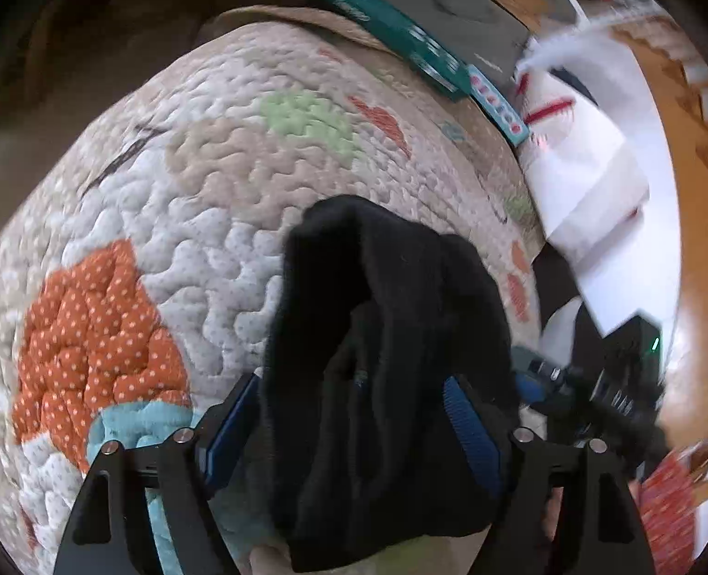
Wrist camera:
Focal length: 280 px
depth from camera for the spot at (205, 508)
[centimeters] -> ~4.2 cm
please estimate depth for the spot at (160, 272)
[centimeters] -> ~9.9 cm
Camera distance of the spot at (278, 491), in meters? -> ~0.082 m
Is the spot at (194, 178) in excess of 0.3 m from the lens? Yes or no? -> No
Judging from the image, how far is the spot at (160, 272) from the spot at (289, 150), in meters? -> ~0.117 m
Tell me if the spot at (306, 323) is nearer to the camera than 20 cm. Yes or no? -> Yes
